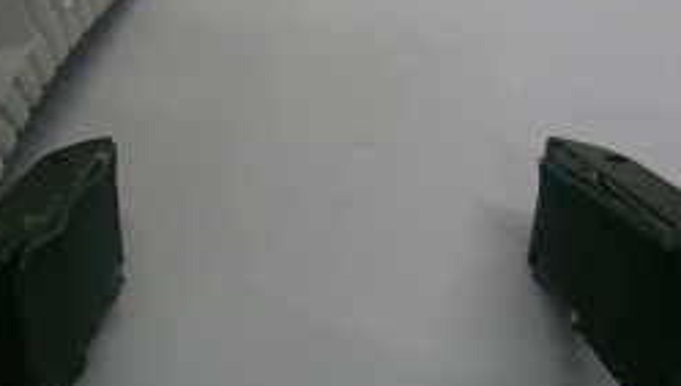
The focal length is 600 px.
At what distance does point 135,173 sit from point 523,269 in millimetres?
74

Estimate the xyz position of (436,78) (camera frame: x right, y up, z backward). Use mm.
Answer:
(20, 25, -129)

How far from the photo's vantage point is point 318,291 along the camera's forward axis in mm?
105

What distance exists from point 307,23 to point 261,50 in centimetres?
1.3

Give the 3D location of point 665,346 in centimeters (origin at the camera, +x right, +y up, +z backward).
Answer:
(3.5, -1.6, -7.0)

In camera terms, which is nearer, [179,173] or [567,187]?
[567,187]

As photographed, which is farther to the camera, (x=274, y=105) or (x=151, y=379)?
(x=274, y=105)

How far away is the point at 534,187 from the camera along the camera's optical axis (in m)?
0.119

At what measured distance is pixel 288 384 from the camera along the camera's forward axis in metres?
0.098

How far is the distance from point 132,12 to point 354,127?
0.060m

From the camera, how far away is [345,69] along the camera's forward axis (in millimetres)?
129

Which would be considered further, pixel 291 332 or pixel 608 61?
pixel 608 61

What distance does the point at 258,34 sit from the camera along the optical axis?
13.1 centimetres

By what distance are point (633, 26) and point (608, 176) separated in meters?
0.077

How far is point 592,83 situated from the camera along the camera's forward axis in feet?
0.433

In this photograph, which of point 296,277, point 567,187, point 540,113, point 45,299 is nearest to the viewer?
point 45,299

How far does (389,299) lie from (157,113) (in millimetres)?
59

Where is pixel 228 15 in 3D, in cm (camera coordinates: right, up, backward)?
(-2.6, 4.1, -13.3)

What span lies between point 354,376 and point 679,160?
0.255 feet

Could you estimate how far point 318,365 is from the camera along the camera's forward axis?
0.327 ft

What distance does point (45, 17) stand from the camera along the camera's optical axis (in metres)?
0.095

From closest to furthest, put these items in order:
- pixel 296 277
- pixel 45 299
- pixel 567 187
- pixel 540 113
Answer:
pixel 45 299, pixel 567 187, pixel 296 277, pixel 540 113

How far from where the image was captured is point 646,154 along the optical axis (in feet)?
0.407
